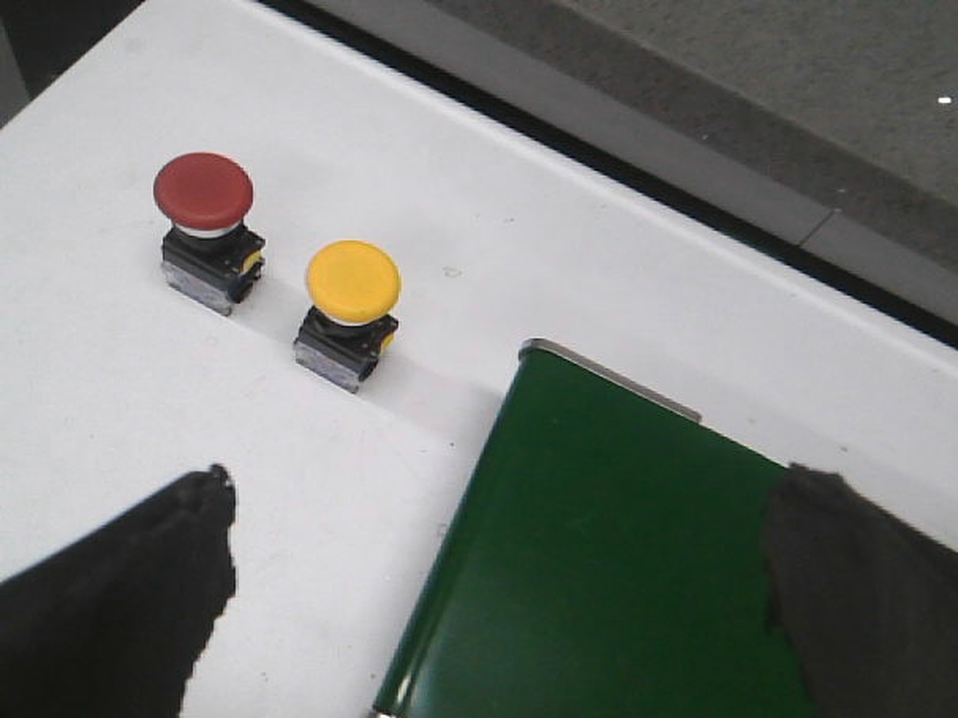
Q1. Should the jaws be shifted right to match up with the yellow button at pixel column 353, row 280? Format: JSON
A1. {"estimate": false}

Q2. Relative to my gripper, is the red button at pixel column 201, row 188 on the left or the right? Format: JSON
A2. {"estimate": "left"}

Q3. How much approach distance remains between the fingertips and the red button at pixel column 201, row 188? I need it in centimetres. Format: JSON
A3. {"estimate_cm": 22.5}

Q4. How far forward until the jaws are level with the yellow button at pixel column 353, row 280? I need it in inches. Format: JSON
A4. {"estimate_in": 8.2}

